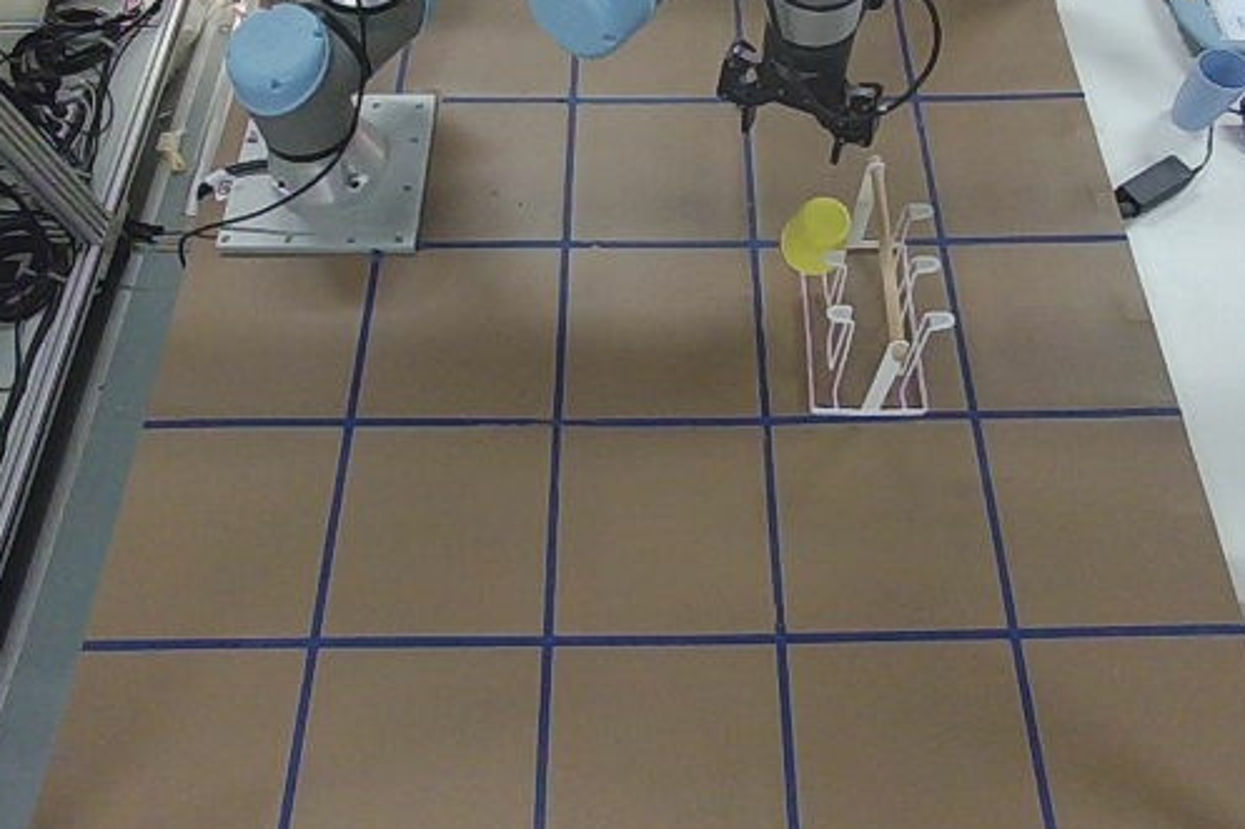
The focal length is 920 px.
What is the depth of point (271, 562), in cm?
98.7
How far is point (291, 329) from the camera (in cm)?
112.4
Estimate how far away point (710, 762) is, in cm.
88.8
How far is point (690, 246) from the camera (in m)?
1.181
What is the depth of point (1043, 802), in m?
0.868
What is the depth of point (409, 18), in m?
1.122
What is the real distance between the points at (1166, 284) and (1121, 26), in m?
0.475
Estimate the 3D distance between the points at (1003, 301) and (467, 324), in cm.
65.7
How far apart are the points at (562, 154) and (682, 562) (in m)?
0.566
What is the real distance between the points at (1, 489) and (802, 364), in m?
1.527
